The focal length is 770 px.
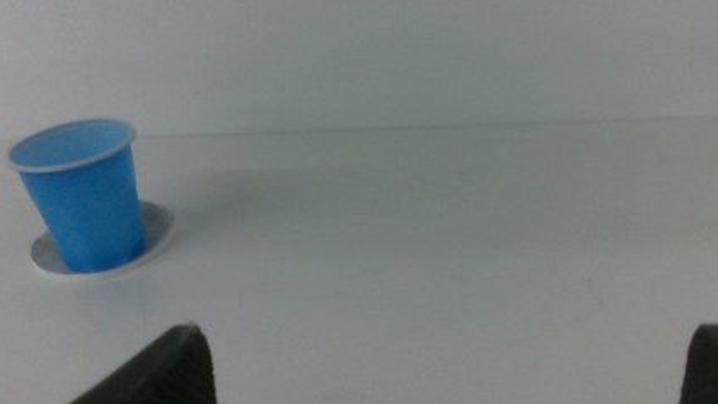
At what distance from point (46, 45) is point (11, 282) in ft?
0.788

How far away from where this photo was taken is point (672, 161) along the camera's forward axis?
1.830ft

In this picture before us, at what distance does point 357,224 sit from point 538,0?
0.230 metres

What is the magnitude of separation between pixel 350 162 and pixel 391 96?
7.4cm

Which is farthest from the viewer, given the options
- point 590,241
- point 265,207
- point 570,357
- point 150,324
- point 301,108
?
point 301,108

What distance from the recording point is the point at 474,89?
2.059ft

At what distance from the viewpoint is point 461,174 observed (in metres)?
0.571

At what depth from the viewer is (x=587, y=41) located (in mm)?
598

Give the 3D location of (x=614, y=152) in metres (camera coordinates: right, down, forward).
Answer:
(0.196, -0.038, 0.581)

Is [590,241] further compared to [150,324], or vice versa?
[590,241]

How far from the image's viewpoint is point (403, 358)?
1.287ft

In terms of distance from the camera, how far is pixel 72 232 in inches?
18.47

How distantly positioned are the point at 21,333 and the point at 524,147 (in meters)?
0.373

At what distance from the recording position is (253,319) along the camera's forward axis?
0.435m

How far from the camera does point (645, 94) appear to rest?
2.012 ft

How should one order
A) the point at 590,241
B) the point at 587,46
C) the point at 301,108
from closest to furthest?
the point at 590,241 < the point at 587,46 < the point at 301,108

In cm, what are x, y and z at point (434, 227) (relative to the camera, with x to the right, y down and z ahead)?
(4.9, 1.7, 50.6)

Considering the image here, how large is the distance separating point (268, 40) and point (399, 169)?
0.155 meters

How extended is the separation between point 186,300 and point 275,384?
100mm

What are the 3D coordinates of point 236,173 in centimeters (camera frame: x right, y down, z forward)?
(-9.6, -2.3, 60.7)

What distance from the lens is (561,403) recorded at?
0.354m

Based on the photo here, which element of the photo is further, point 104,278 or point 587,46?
point 587,46

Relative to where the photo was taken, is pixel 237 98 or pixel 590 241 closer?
pixel 590 241
